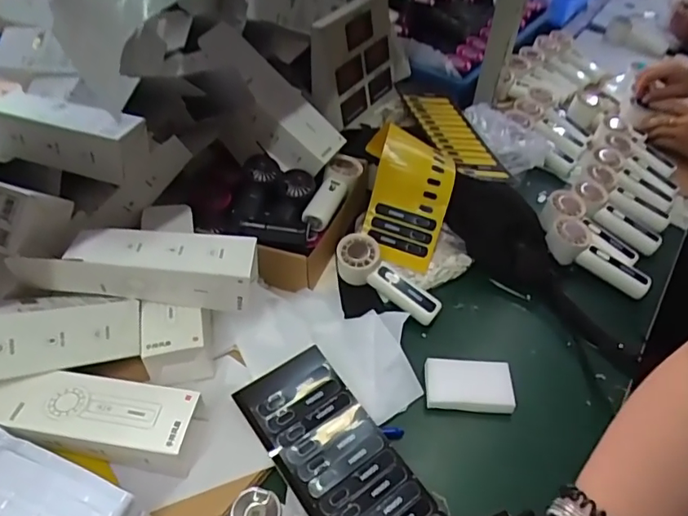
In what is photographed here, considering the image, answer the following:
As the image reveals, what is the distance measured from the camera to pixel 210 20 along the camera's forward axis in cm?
87.9

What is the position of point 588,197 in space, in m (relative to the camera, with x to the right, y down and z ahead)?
(0.394, -0.098, 0.841)

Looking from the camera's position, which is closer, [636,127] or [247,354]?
[247,354]

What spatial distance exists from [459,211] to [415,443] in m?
0.321

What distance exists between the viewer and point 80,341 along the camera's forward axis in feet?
1.773

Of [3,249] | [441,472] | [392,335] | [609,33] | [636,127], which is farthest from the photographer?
[609,33]

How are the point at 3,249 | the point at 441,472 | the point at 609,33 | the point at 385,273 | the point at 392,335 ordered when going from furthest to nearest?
the point at 609,33 > the point at 385,273 > the point at 392,335 > the point at 441,472 > the point at 3,249

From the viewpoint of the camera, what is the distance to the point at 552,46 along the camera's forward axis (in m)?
1.226

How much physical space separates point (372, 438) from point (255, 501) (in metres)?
0.177

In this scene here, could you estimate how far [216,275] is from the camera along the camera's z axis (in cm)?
54.8

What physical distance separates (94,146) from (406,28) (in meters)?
0.811

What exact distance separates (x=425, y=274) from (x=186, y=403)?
1.203 feet

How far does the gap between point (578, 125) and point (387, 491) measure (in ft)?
2.683

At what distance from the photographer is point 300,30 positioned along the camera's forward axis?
84.9 centimetres

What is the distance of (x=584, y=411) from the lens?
0.642 meters

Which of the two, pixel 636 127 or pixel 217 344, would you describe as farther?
pixel 636 127

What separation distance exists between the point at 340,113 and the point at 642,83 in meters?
0.643

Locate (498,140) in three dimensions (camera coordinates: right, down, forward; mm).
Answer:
(267, -204, 905)

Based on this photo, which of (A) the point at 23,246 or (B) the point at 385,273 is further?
(B) the point at 385,273

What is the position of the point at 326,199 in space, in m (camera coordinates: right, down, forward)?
(-0.025, -0.082, 0.747)

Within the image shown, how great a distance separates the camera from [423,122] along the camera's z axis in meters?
0.900

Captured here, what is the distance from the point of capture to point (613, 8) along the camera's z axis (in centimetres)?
173.6

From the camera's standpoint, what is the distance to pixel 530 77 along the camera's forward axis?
1.130 metres
